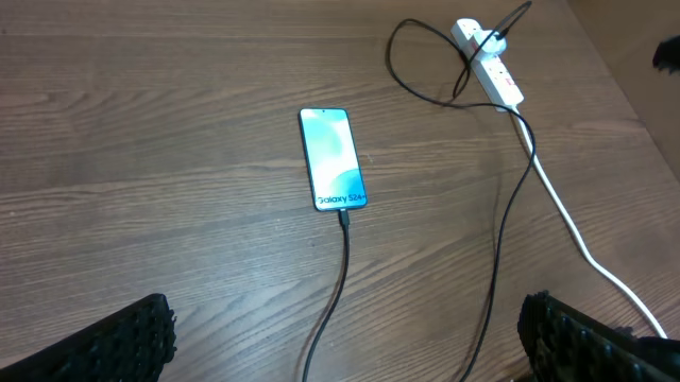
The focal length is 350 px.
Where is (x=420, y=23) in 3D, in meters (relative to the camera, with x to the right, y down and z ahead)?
(0.158, -0.334, 0.681)

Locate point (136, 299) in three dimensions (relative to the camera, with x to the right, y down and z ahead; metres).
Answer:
(-0.213, 0.113, 0.358)

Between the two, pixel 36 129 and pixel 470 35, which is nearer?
pixel 36 129

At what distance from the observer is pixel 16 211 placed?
35.2 centimetres

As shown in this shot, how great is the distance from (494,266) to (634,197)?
42.5 centimetres

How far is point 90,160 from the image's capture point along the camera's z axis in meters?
0.393

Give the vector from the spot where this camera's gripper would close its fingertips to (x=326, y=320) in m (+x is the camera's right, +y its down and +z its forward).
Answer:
(-0.016, 0.120, 0.315)

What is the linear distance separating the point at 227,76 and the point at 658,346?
615 mm

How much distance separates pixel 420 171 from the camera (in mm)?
544

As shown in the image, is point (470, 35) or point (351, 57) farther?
point (470, 35)

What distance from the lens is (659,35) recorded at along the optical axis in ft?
2.532

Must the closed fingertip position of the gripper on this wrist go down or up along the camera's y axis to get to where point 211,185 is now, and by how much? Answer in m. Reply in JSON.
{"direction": "up", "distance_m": 0.042}

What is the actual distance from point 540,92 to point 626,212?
0.964 ft

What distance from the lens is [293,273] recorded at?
16.58 inches

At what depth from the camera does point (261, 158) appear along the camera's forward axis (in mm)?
464

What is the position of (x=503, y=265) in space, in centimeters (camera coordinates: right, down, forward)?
(25.0, 11.4, 52.9)

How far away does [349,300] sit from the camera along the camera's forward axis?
43.1 centimetres

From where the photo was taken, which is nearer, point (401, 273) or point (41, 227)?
point (41, 227)

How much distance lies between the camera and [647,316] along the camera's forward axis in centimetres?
57.9

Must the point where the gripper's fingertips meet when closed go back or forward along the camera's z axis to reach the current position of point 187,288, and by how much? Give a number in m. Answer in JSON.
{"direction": "forward", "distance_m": 0.283}

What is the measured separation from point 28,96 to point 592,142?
95.4 centimetres

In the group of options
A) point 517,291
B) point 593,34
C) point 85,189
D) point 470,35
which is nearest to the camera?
point 85,189

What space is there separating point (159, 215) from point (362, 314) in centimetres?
26.9

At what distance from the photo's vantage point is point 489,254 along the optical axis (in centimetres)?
52.8

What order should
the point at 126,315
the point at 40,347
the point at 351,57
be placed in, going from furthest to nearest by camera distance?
1. the point at 351,57
2. the point at 40,347
3. the point at 126,315

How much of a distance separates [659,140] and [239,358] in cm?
100.6

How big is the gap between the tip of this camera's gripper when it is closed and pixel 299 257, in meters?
0.343
